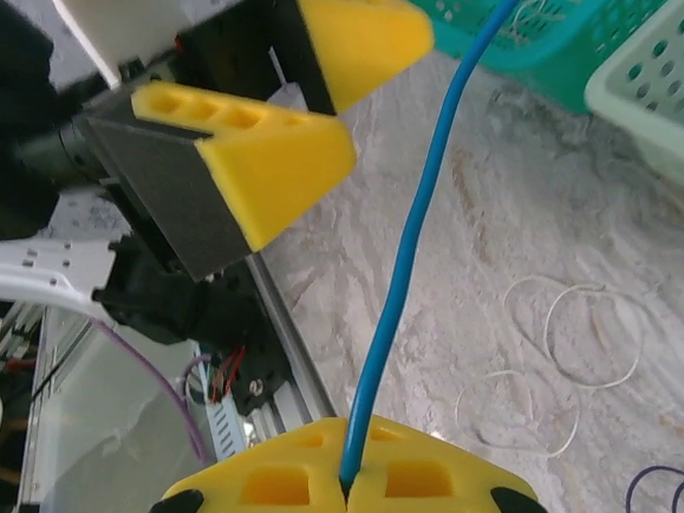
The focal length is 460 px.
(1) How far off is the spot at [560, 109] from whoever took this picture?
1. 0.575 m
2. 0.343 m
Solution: 2. 0.343 m
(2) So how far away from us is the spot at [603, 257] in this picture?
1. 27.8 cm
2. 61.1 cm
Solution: 1. 27.8 cm
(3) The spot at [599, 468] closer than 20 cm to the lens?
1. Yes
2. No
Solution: 2. No
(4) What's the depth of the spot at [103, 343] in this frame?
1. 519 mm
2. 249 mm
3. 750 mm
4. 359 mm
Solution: 3. 750 mm
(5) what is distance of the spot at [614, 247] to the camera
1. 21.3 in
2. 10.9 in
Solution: 2. 10.9 in
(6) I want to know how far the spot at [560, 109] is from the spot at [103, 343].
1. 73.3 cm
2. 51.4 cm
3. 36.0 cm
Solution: 1. 73.3 cm
